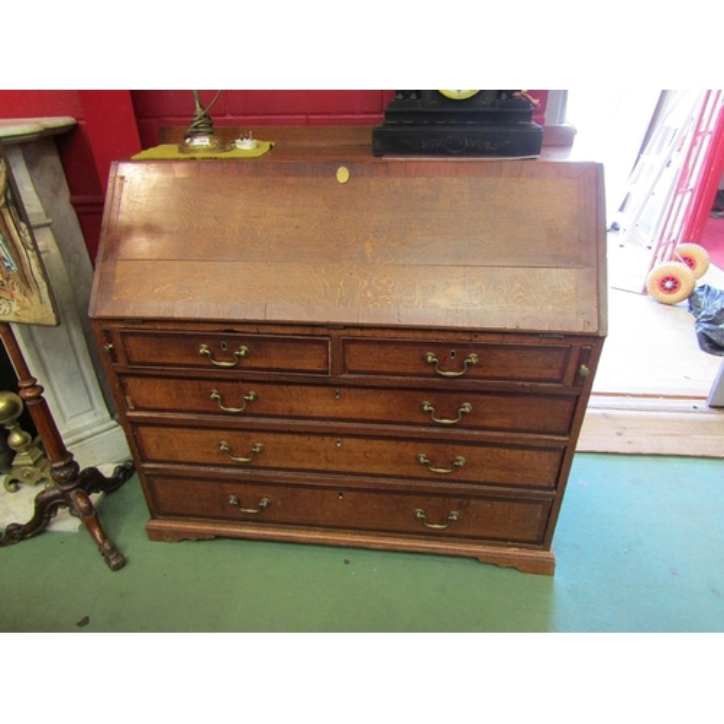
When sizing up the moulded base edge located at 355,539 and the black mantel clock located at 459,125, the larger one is the moulded base edge.
